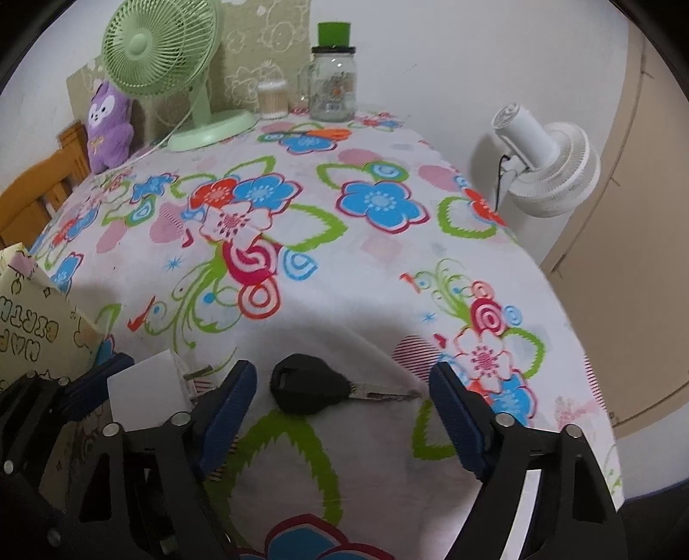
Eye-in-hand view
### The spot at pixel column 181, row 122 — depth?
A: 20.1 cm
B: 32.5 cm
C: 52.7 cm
B

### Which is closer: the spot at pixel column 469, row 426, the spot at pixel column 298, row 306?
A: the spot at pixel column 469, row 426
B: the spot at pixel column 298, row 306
A

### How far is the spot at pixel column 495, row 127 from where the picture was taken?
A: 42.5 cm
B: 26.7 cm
A

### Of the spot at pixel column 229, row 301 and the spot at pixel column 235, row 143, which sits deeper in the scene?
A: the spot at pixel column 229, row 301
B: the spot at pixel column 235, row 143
B

